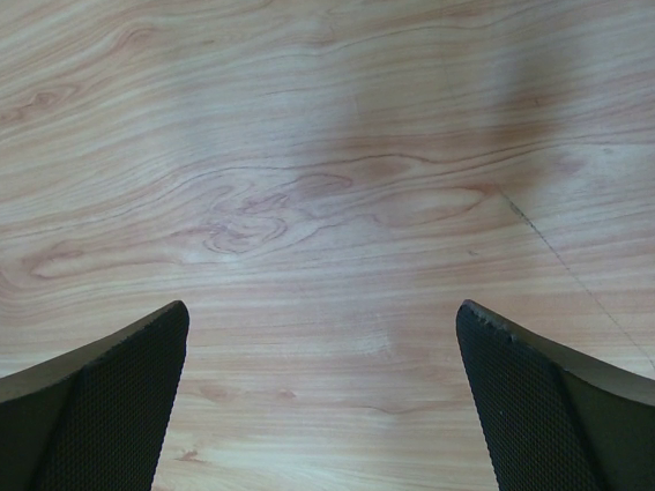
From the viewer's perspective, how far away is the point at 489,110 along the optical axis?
15.7cm

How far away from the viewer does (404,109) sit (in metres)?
0.165

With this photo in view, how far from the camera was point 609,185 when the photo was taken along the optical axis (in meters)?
0.158

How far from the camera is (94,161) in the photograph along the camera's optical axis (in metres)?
0.214

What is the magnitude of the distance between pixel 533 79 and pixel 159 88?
0.475 ft

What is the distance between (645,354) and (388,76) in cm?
15.4

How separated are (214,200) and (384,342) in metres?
0.105

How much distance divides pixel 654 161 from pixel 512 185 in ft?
0.149

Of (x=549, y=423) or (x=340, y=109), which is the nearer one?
(x=549, y=423)

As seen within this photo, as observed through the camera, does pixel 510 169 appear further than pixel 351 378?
No

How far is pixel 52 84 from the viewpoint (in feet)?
0.659

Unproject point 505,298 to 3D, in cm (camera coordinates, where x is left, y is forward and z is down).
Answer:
(-7.5, 18.9, 2.2)

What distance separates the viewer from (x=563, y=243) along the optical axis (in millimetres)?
172

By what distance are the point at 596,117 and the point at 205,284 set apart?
185 mm

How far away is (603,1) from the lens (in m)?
0.135

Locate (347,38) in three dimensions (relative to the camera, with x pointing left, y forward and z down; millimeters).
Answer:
(-7, 159, -74)

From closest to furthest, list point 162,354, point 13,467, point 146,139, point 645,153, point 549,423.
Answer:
point 13,467, point 549,423, point 162,354, point 645,153, point 146,139

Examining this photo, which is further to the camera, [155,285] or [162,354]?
[155,285]

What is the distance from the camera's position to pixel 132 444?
0.105 meters

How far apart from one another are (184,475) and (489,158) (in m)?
0.301

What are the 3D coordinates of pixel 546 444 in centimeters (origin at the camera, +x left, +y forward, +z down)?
(-4.5, 9.0, 4.0)

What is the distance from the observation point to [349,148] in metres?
0.178

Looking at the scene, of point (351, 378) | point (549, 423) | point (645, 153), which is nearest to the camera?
point (549, 423)
